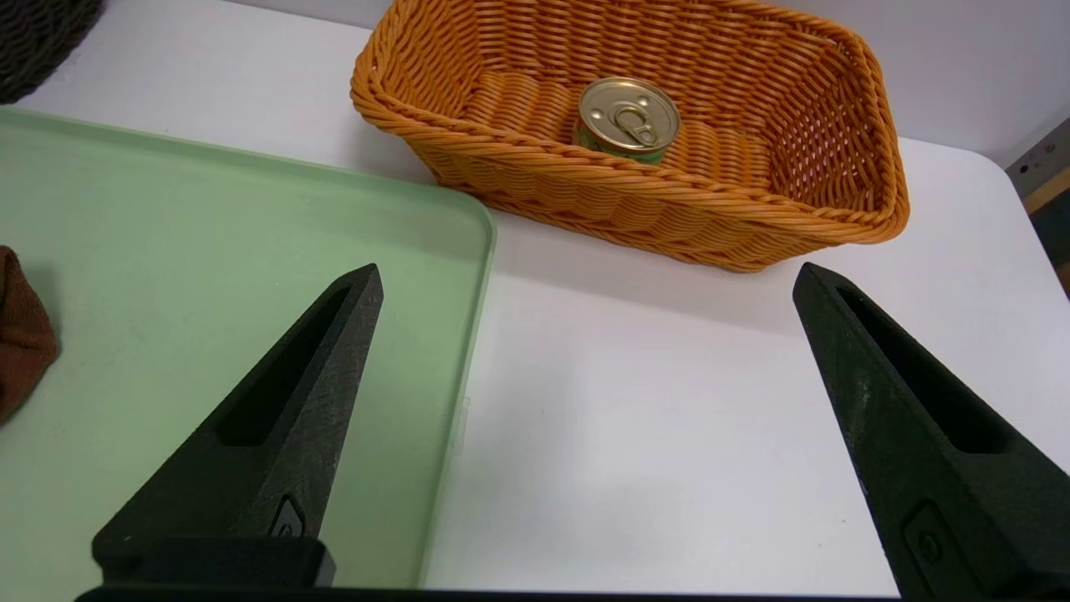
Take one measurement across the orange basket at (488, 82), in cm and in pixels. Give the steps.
Physical size ≈ 26.9 cm
Edge pixels: (399, 135), (895, 135)
Size in pixels = 895 − 399 = 496 px
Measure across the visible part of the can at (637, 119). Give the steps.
Physical size ≈ 6.6 cm
Edge pixels: (578, 105), (679, 130)
Size in pixels = √((679 − 578)² + (130 − 105)²) = 104 px
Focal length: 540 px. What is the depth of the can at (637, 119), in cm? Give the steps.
Depth = focal length × physical size ÷ size in pixels = 540 × 6.6 ÷ 104 = 34.3 cm
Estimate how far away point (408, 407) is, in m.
0.276
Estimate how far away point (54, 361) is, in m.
0.263
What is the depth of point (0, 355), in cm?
24.1
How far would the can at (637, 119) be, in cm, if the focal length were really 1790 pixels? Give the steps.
Depth = focal length × physical size ÷ size in pixels = 1790 × 6.6 ÷ 104 = 113.6 cm
